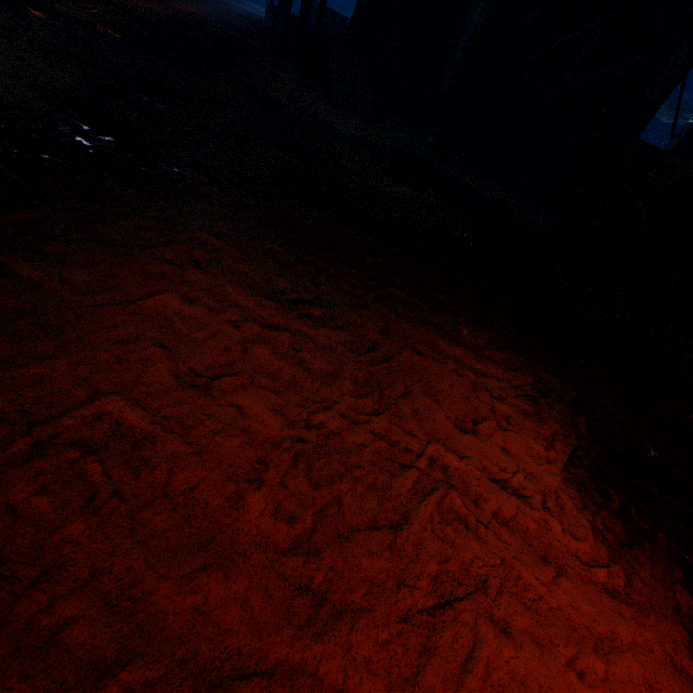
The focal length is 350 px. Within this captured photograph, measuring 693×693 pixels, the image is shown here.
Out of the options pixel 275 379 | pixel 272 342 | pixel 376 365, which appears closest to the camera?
pixel 275 379

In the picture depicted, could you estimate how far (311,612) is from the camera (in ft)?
3.51

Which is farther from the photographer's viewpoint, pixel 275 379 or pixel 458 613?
pixel 275 379

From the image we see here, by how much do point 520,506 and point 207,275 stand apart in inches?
80.6

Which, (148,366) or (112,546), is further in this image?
(148,366)

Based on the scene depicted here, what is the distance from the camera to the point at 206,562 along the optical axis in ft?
3.49

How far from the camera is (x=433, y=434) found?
1.78 metres

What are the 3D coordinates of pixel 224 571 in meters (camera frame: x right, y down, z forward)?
(-0.37, 0.69, 1.07)

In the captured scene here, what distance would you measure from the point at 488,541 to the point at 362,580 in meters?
0.61

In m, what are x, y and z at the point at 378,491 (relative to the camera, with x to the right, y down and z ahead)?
(0.13, 0.61, 1.46)

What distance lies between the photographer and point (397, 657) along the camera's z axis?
42.3 inches

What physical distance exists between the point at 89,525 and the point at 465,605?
4.16ft

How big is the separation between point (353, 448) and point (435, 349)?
108 centimetres

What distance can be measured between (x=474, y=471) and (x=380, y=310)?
1203mm

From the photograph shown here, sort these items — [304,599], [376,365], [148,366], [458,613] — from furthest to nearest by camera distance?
[376,365]
[148,366]
[458,613]
[304,599]

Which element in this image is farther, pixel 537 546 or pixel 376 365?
pixel 376 365

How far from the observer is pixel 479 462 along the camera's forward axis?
1.73 metres

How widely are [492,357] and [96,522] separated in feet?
7.84

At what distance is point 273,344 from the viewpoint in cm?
183

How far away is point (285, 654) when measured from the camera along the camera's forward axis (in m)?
0.98

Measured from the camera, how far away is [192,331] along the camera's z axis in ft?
5.57

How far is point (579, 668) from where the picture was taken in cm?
123

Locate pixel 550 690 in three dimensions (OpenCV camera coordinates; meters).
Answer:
(0.68, 1.14, 1.15)
